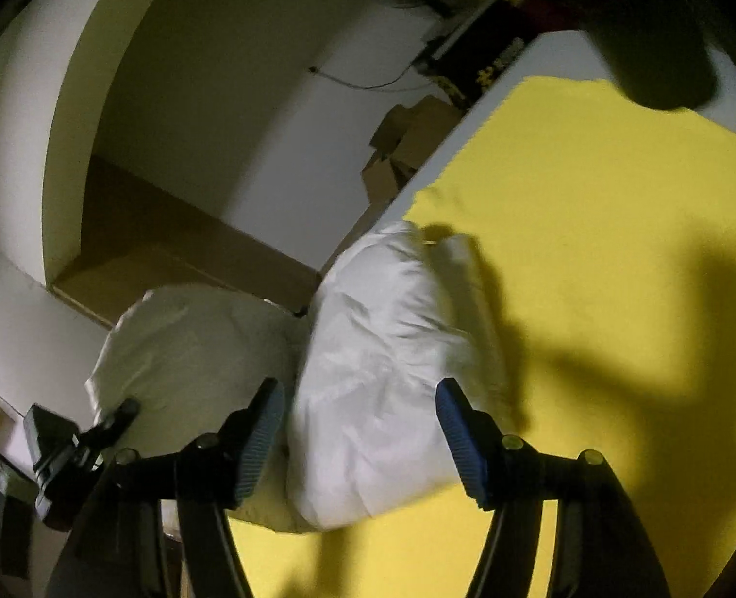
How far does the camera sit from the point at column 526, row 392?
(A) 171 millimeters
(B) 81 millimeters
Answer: (A)
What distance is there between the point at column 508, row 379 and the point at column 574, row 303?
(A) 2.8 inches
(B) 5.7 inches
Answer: (A)
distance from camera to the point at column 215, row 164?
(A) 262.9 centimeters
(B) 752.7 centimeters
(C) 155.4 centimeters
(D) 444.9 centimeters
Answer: (C)
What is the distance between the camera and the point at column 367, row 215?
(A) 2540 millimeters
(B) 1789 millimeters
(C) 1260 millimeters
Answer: (B)
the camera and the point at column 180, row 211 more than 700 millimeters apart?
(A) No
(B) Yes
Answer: (B)
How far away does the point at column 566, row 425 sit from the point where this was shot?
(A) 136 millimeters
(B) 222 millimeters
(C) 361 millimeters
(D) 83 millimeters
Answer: (A)
